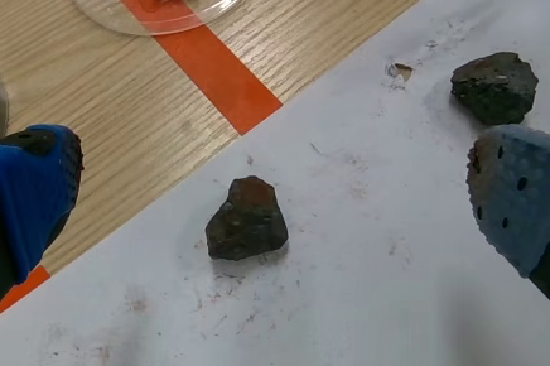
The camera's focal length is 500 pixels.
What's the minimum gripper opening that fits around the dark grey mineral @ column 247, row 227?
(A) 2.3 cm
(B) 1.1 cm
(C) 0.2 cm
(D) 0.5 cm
A
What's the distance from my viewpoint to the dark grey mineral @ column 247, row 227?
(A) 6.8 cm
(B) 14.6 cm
B
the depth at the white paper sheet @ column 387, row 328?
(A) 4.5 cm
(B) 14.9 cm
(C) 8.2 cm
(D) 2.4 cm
B
